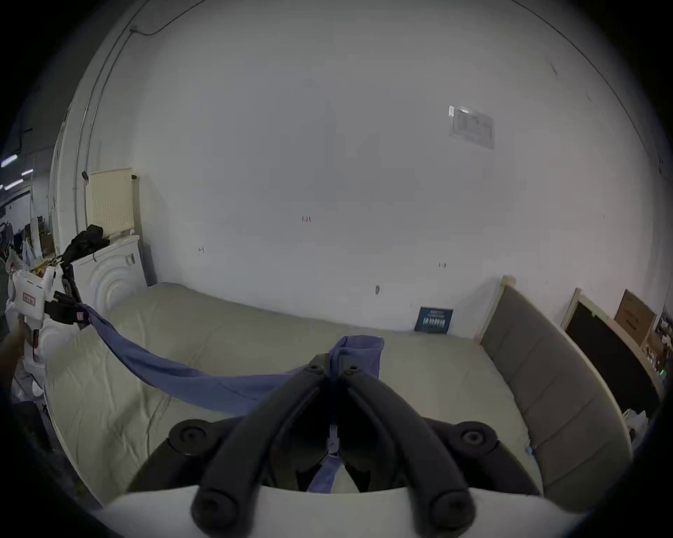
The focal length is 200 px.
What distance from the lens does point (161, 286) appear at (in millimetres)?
995

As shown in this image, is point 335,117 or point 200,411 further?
point 335,117

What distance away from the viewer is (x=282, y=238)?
0.86m

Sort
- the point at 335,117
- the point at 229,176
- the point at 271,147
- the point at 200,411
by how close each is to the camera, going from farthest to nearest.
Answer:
the point at 229,176 → the point at 271,147 → the point at 335,117 → the point at 200,411

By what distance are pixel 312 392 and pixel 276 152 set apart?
2.913ft

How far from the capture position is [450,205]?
0.70 m

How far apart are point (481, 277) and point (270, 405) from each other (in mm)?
995

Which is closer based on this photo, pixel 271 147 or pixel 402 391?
pixel 402 391

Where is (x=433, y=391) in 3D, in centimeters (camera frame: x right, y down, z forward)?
(32.4, 41.0, 53.8)

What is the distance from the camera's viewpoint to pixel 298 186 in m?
0.77

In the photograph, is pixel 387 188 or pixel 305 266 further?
pixel 305 266

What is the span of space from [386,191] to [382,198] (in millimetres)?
33

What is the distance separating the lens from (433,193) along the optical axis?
69.8 cm

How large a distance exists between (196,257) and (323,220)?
79.7 centimetres

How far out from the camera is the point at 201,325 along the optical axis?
0.75 meters

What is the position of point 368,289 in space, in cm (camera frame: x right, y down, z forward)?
(14.5, 9.1, 88.2)

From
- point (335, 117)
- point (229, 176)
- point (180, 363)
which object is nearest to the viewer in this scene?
point (180, 363)

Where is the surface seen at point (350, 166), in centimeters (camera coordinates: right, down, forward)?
(5.4, -40.2, 71.4)

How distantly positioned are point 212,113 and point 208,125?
0.217ft

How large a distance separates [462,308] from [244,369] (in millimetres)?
979

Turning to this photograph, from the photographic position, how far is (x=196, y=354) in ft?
1.94

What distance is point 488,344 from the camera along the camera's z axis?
69.1 centimetres

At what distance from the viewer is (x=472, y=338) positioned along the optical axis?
83.1 centimetres
